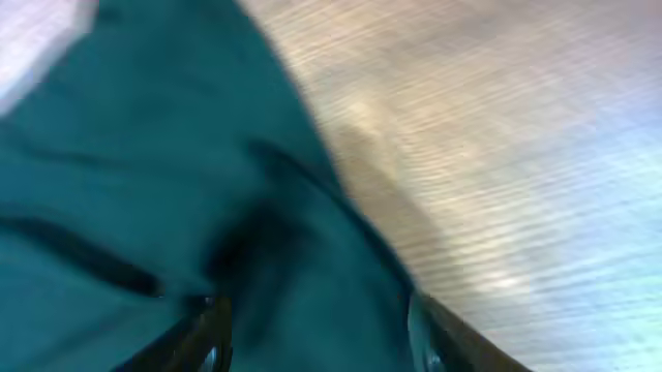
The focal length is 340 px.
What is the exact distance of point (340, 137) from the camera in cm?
16.0

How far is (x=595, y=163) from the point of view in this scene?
0.418 feet

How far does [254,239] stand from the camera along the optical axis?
17.7 cm

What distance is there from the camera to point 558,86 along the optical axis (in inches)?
5.20

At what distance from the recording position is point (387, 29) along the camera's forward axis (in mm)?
154

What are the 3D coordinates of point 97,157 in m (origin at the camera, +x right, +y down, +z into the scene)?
(-0.145, -0.017, 0.210)

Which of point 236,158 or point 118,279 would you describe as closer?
point 236,158

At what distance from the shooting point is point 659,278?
0.12m

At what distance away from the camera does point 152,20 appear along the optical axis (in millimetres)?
196

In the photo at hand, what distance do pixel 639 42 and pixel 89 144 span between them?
0.28m

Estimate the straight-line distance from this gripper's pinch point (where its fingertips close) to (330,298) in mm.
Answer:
71

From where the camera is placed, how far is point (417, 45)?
5.90 inches

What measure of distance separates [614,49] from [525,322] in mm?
111

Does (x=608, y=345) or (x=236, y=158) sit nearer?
(x=608, y=345)

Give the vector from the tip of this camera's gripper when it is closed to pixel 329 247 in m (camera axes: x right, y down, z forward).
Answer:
(0.001, -0.004, 0.068)

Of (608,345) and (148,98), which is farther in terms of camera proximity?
(148,98)

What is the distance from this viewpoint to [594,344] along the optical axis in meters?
0.12

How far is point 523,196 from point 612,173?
0.103 ft

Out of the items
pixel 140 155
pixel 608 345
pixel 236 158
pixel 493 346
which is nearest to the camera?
pixel 493 346

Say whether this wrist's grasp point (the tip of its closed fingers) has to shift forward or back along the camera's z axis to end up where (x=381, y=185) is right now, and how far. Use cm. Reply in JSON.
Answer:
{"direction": "forward", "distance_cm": 5.8}

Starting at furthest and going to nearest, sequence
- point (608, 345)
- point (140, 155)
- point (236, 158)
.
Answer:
point (140, 155), point (236, 158), point (608, 345)

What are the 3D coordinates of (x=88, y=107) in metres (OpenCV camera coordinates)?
(-0.153, -0.049, 0.212)

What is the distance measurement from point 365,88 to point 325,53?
28 millimetres

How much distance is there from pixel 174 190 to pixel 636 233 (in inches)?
8.48

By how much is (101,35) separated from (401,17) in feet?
0.61

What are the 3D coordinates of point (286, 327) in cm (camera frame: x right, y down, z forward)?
(-2.1, 7.1, 16.8)

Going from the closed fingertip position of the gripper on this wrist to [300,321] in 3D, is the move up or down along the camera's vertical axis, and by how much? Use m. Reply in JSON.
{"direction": "down", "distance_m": 0.033}
